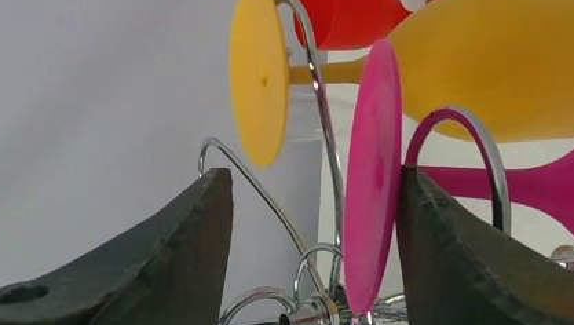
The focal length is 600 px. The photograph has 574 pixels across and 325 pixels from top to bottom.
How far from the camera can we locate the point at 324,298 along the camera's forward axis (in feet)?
0.79

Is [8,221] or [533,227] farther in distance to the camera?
[8,221]

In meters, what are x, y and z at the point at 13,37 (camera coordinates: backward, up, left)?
(-0.720, 0.151, 0.329)

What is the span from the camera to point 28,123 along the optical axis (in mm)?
748

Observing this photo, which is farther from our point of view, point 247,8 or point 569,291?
point 247,8

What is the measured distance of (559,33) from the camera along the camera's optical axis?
10.30 inches

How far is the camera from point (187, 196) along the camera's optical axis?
12.0 centimetres

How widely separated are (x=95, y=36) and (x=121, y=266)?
0.73 metres

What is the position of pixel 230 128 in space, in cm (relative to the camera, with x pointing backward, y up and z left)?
(-86.0, 5.0, 8.0)

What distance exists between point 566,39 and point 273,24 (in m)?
0.14

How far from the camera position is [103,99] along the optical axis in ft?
2.56

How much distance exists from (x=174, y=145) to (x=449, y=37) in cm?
61.7

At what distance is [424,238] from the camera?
0.343 ft

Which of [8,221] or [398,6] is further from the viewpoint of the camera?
[8,221]

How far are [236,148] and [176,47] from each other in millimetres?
167

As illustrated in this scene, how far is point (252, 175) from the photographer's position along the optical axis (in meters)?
0.88

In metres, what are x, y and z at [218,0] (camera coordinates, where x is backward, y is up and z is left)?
(-0.815, 0.225, 0.095)

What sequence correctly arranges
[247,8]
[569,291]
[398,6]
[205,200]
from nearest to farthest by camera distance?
[569,291] < [205,200] < [247,8] < [398,6]

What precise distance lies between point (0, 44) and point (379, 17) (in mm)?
457

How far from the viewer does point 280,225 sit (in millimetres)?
914

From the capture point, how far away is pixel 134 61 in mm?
785

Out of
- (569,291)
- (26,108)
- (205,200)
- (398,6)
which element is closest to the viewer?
(569,291)

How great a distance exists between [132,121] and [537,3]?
62.3 cm
